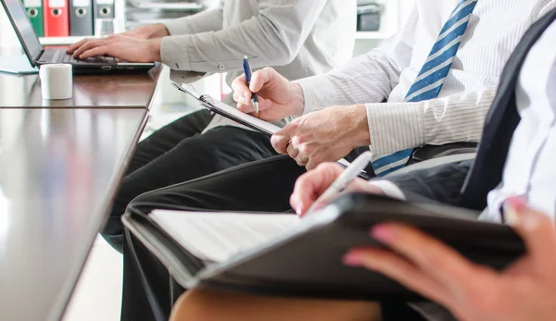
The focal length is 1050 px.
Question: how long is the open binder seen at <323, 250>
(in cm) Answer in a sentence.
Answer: Judging from the image, the open binder seen at <323, 250> is about 37.4 cm long.

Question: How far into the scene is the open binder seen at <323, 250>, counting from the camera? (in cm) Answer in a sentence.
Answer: The distance between the lens and the open binder seen at <323, 250> is 108.2 cm.

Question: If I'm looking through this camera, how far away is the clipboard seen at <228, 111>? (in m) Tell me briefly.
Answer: The clipboard seen at <228, 111> sits 1.793 m from the camera.

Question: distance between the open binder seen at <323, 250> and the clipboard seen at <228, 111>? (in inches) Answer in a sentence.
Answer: The straight-line distance between the open binder seen at <323, 250> and the clipboard seen at <228, 111> is 29.3 in.

